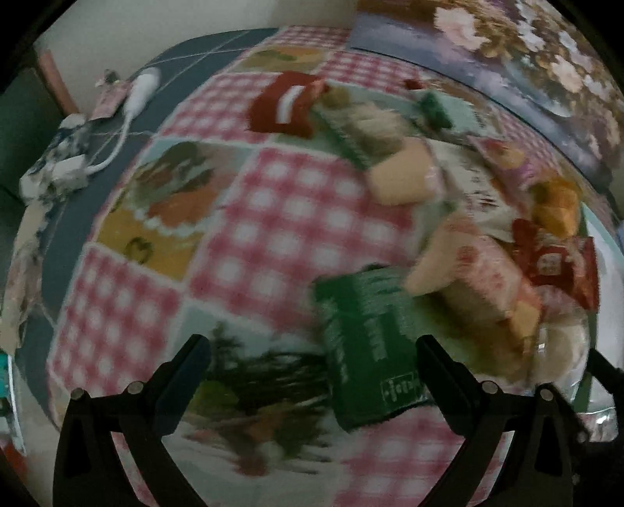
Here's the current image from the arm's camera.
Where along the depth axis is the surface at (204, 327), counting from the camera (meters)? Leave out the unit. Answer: 0.124
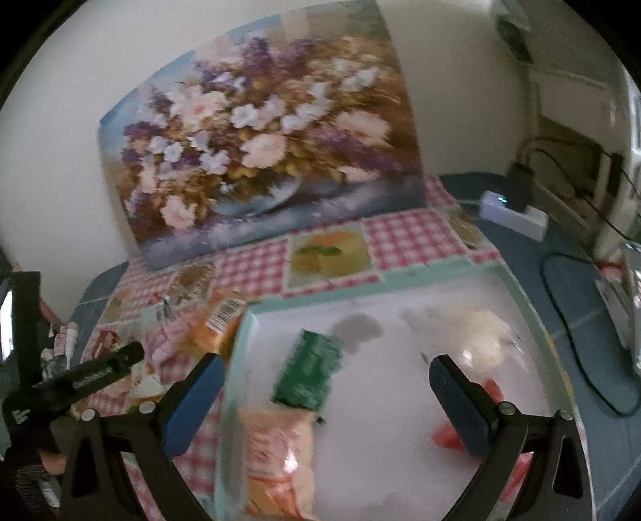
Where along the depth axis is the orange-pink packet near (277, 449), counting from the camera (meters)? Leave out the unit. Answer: 0.145
